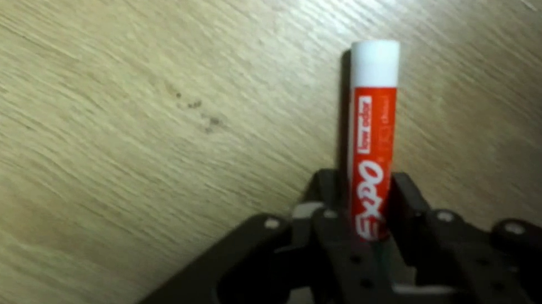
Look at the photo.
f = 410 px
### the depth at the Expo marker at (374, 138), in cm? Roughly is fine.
About 16 cm

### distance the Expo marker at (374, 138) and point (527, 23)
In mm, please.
About 85 mm

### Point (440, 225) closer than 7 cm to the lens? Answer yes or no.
No

